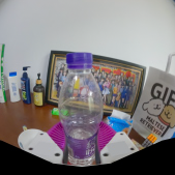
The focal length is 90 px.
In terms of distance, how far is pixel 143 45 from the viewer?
0.486 metres

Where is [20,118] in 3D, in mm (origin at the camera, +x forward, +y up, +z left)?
(348, -165, 343)

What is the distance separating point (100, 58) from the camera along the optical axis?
1.588 ft

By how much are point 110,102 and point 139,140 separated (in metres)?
0.294

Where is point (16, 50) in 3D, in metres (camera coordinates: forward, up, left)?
(0.554, 0.326, 0.626)

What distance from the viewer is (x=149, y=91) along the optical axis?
37.1 cm

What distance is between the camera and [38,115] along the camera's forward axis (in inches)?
16.60

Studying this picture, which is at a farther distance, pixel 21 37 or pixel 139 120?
pixel 21 37

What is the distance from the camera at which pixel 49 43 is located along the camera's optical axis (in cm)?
53.1

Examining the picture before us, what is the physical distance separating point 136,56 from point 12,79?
0.811 metres

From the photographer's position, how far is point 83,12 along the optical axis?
1.504ft

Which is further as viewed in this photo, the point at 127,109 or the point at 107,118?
the point at 127,109

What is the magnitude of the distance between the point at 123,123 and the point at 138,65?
1.112 ft

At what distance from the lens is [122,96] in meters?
0.523

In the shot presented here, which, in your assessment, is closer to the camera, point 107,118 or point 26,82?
point 107,118

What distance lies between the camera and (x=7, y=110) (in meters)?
0.357

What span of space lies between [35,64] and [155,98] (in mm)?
784
